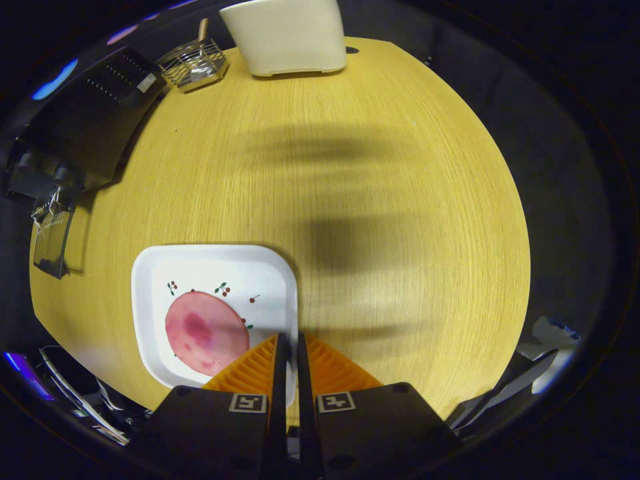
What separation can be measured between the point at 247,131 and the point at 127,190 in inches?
6.94

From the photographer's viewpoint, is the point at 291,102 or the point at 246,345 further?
the point at 291,102

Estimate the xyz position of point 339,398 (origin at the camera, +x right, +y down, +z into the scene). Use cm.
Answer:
(1.0, 6.9, 6.2)

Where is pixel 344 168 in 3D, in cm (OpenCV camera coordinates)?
(2.0, -6.4, 16.3)

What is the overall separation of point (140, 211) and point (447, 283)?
304 millimetres

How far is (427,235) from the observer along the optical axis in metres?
0.150

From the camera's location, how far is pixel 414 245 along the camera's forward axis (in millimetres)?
150

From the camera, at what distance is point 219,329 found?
14.3 cm

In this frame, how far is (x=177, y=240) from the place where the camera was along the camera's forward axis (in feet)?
0.556

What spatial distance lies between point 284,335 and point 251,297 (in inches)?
1.58

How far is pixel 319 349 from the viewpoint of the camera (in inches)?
4.70

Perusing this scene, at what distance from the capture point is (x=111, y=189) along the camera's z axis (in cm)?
19.0

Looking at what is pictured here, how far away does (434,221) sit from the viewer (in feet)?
0.494

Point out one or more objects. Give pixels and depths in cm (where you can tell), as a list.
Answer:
- food (205, 331): 14.3 cm
- wooden table (368, 200): 15.8 cm
- wire basket (193, 63)
- oven (91, 117)
- cream box (288, 33)
- white plate (208, 273): 15.5 cm

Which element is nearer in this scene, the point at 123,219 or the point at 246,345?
the point at 246,345

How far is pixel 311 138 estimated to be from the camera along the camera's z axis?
17.0 cm

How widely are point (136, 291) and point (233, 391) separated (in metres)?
0.150
